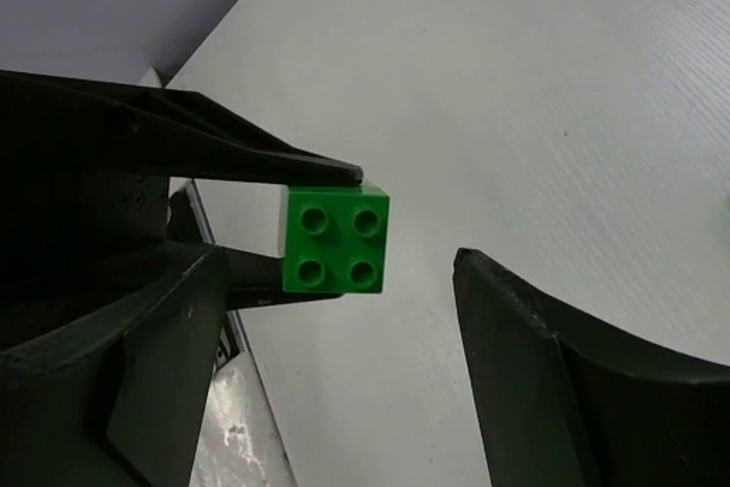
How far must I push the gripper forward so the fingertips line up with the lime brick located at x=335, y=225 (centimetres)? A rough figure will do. 2 centimetres.
